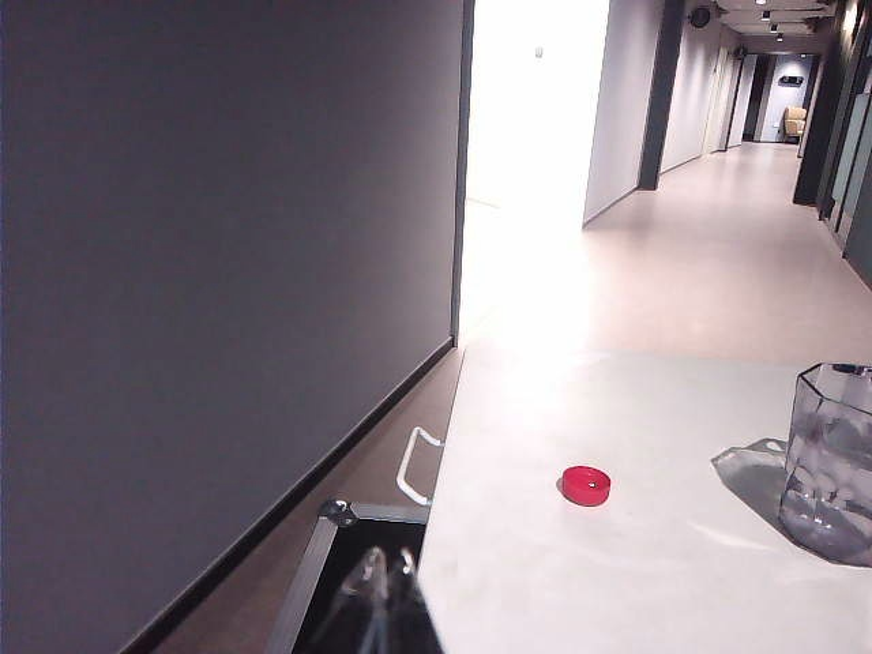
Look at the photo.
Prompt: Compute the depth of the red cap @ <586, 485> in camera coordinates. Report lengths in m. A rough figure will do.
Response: 0.43 m.

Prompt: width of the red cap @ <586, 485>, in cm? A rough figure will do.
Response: 3 cm.

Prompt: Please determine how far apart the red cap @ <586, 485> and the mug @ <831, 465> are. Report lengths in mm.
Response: 147 mm.

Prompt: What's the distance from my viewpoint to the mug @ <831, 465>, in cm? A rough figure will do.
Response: 37 cm.

